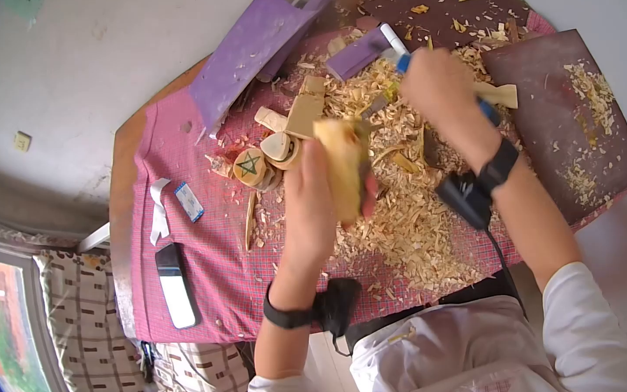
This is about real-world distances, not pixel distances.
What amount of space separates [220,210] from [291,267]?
24.2 cm

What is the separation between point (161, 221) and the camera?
46.4 centimetres

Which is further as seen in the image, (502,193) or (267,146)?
(267,146)

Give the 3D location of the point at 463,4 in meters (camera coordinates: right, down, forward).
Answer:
(0.249, -0.338, 0.326)

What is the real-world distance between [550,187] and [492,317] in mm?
228

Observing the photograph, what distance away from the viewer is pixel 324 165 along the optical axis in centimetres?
21.5

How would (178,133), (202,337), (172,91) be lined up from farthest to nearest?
1. (172,91)
2. (178,133)
3. (202,337)

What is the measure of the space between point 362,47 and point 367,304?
0.36 metres

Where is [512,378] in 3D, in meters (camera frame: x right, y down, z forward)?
(0.187, 0.192, 0.167)

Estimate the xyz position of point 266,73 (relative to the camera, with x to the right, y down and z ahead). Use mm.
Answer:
(-81, -193, 394)

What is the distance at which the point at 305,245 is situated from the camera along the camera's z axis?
213mm

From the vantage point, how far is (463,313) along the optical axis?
372 mm

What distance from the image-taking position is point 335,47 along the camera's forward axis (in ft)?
1.29

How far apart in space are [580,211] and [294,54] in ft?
1.70

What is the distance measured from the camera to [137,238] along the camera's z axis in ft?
1.63

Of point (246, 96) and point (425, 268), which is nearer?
point (425, 268)

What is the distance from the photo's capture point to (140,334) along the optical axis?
453 millimetres

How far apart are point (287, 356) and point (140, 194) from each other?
47.7cm

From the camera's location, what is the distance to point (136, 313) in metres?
0.47

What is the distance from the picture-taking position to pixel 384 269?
30.9 centimetres

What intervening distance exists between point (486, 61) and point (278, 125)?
323 mm

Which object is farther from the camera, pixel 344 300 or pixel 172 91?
pixel 172 91

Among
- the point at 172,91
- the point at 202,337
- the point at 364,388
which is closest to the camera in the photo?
the point at 202,337
